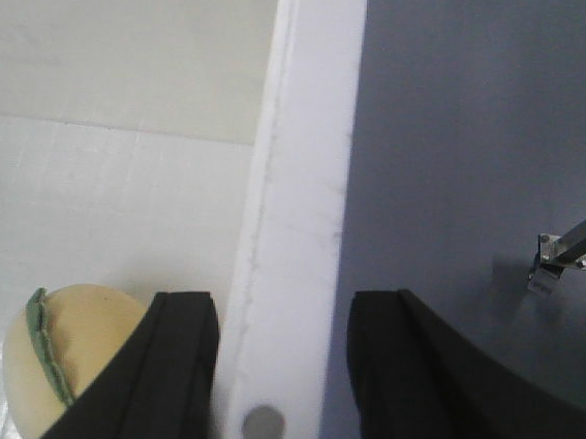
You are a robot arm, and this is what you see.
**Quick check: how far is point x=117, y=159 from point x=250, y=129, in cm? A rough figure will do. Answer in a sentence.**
The straight-line distance between point x=117, y=159 and point x=250, y=129 is 9 cm.

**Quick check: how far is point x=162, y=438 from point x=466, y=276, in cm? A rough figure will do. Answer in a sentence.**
The straight-line distance between point x=162, y=438 and point x=466, y=276 is 116 cm.

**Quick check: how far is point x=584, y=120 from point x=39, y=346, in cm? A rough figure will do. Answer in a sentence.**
The straight-line distance between point x=584, y=120 and point x=39, y=346 is 128 cm.

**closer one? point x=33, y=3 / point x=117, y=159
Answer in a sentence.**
Point x=33, y=3 and point x=117, y=159 differ in depth, and the closer of them is point x=33, y=3.

